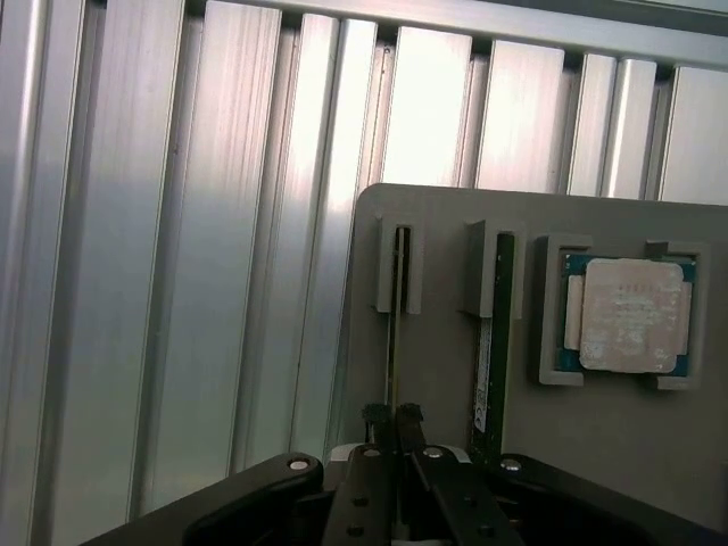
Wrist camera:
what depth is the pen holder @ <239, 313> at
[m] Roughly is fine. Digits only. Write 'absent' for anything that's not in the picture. absent
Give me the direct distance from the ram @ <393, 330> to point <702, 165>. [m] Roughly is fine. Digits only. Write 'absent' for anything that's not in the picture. 0.15
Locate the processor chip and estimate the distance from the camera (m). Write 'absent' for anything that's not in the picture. <630, 313>, 0.17 metres
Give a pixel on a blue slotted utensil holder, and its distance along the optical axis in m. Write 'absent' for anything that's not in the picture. absent
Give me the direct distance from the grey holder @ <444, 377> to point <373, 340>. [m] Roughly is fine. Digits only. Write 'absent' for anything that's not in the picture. 0.03
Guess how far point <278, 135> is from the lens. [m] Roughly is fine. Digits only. 0.19
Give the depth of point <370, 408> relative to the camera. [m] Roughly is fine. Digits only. 0.15
